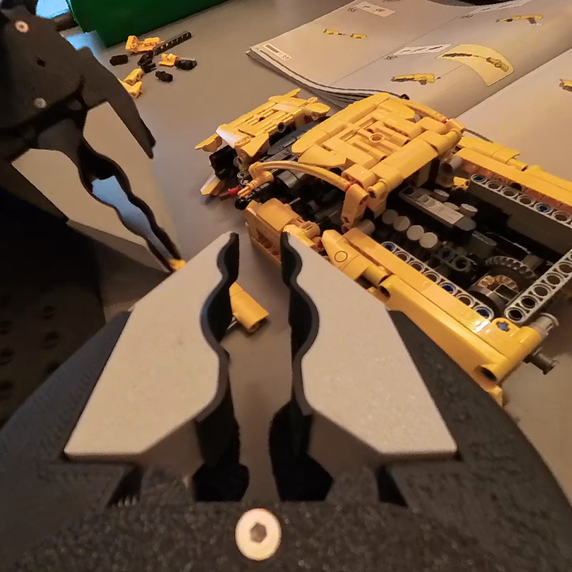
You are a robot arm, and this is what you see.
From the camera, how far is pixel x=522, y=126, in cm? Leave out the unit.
24

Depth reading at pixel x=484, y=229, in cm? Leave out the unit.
20

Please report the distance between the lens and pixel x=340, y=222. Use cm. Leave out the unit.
20

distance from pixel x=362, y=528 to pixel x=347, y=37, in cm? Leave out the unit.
46

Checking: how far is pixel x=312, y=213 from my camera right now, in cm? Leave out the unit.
22

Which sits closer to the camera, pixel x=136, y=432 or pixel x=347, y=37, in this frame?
pixel x=136, y=432

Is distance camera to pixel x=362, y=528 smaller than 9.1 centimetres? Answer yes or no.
Yes.

